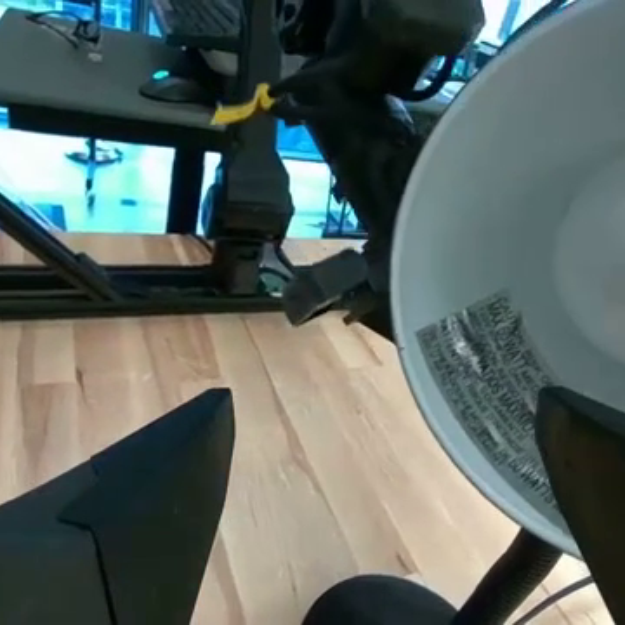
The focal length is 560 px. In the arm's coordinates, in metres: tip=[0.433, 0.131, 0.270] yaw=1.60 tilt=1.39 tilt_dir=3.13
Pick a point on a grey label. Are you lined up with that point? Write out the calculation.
Grey label: pixel (490, 375)
Spot straight below the gripper: below the picture
Error right in the picture: about 0.044 m
Error up in the picture: about 0.057 m
Picture right, in the arm's axes = (cos(yaw), sin(yaw)) = (cos(1.60), sin(1.60)) = (-0.029, 1.000)
Picture up, in the arm's axes = (-sin(yaw), cos(yaw)) = (-1.000, -0.029)
Move = error right * picture right + error up * picture up = 0.044 * (-0.029, 1.000) + 0.057 * (-1.000, -0.029) = (-0.058, 0.042) m
Goal = tip + move = (0.433, 0.131) + (-0.058, 0.042) = (0.375, 0.173) m
Length of the move = sqrt((-0.058)^2 + 0.042^2) = 0.072 m
Lined up (within 0.02 m)? 0.072 >= 0.02, so no
